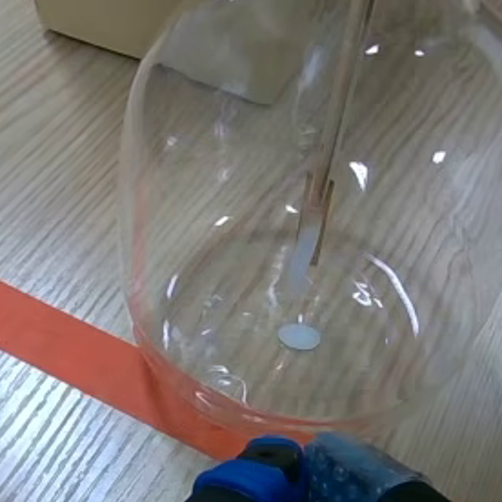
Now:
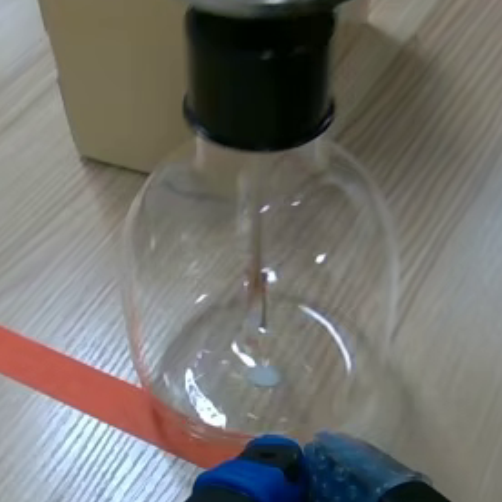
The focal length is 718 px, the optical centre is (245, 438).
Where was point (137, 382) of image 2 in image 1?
[126, 333]
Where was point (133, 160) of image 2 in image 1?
[117, 40]
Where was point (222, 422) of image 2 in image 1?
[243, 397]
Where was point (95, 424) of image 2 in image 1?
[63, 391]
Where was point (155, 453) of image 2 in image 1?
[149, 436]
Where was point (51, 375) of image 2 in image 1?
[1, 319]
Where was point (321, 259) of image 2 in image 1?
[443, 158]
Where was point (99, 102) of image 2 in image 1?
out of view
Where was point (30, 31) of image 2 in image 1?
out of view
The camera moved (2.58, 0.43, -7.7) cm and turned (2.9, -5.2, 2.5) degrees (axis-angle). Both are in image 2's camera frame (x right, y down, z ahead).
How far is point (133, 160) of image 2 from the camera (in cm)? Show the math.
In image 1: (117, 40)
Lens distortion: too large to triangulate
Depth ≈ 34.9 cm
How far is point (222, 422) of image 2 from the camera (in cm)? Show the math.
In image 1: (243, 397)
Lens distortion: small
Without the rotation = (243, 397) rotated by (-2.9, 5.2, -2.5) degrees = (307, 432)
Parallax in x = 307 − 222 = 85 px
Pixels from centre = 307 − 245 = 62 px
Depth = (focal length × move right − pixels from centre × move ahead) ÷ parallax = (718 × 2.58 − 62 × (-7.7)) ÷ 85 = (1852.44 − (-477.4)) ÷ 85 = 2329.84 ÷ 85 = 27.4 cm
